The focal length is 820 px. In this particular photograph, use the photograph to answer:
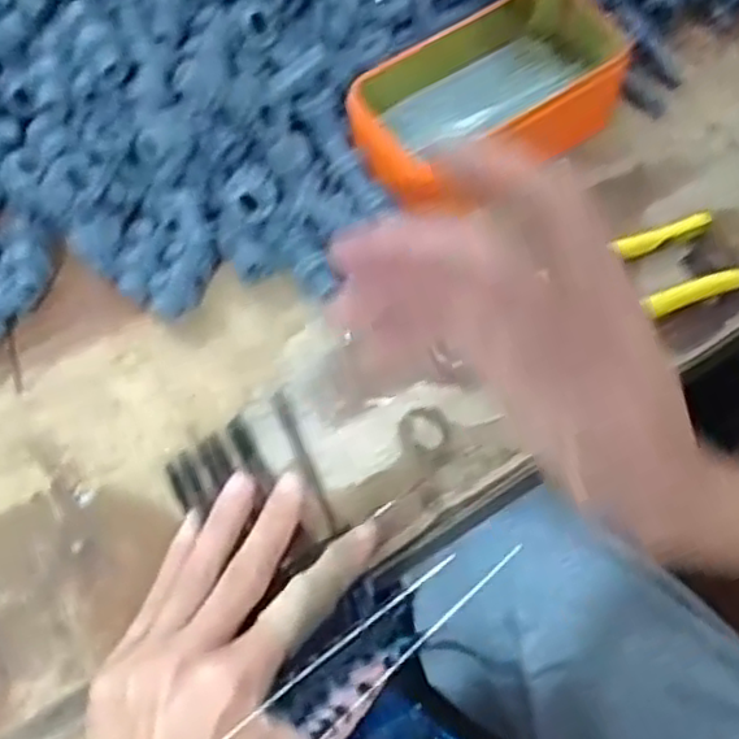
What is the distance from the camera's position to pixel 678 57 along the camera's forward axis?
0.49 m

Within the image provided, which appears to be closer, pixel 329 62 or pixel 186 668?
pixel 186 668

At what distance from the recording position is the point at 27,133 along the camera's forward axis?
1.455 ft

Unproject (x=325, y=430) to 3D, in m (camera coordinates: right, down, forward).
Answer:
(-0.021, 0.030, 0.402)

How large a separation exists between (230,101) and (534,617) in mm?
308

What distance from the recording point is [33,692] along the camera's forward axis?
1.150ft

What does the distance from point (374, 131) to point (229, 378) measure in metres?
0.15

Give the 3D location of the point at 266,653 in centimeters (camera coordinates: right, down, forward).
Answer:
(-4.0, 11.2, 32.0)

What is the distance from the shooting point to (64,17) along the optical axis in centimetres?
42.6

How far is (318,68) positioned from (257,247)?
108 mm

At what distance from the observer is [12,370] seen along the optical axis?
42.0 cm

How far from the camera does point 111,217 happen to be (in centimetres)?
43.0

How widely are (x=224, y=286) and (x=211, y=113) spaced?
0.08 meters

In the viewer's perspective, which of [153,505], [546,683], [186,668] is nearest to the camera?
[186,668]

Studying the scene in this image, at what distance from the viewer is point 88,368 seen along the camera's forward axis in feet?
1.39

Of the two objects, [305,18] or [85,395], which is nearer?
[85,395]

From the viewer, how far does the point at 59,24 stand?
428 millimetres

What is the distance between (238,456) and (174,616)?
0.09m

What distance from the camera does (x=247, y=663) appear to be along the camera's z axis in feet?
1.04

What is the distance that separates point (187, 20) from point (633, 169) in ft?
0.82

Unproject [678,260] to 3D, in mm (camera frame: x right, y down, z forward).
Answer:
(163, -57, 429)

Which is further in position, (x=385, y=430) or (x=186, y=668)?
(x=385, y=430)

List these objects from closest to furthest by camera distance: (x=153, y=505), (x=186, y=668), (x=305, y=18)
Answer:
1. (x=186, y=668)
2. (x=153, y=505)
3. (x=305, y=18)
